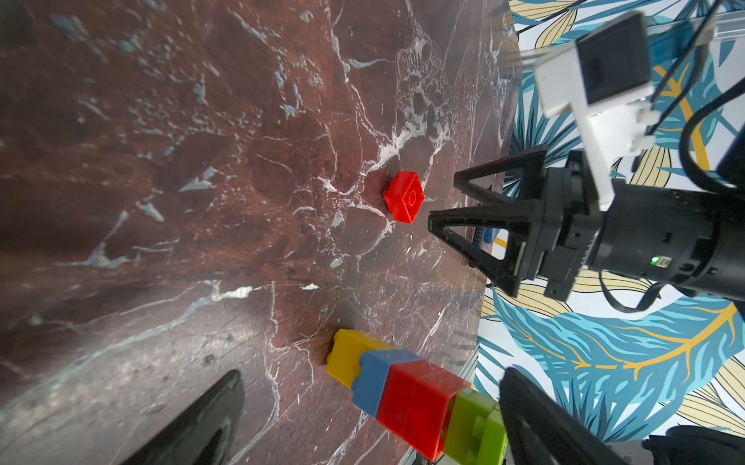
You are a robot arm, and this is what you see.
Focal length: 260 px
* **required lateral move for the loose red brick at (x=404, y=196):** Right
* **Euclidean distance to the red block at (x=402, y=394) from fingertips:** 8 centimeters
